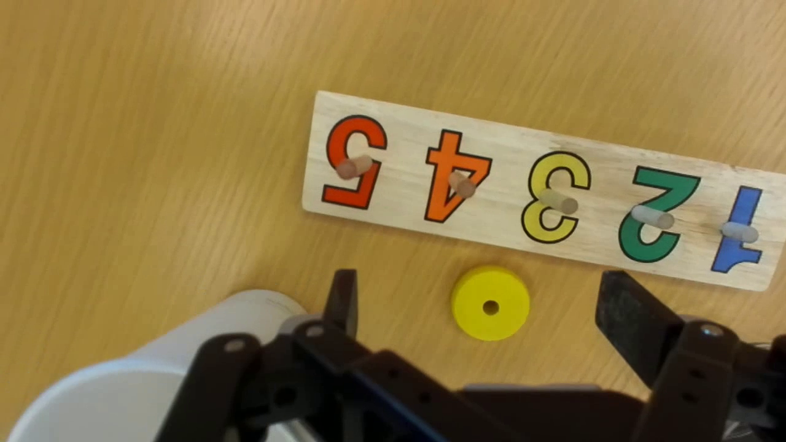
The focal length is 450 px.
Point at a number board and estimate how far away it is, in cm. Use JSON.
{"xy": [508, 186], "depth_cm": 20.0}
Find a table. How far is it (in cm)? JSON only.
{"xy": [153, 154], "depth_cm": 21.5}
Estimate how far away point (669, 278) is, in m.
0.217
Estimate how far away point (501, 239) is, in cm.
20.5
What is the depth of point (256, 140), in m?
0.211
